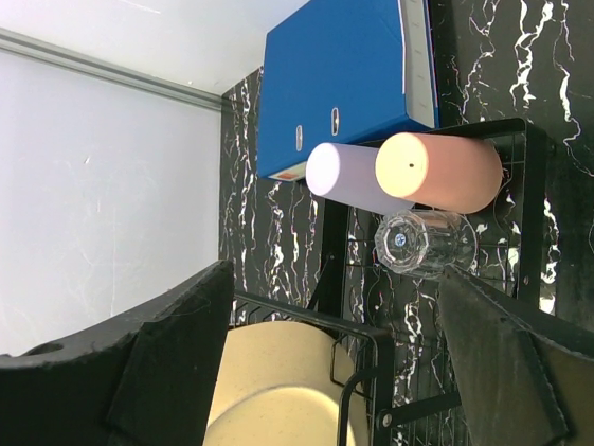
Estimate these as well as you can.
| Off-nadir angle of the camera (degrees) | 53 |
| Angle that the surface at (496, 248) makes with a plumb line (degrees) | 90 |
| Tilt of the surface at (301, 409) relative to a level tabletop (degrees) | 69 |
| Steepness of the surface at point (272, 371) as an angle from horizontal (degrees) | 80 |
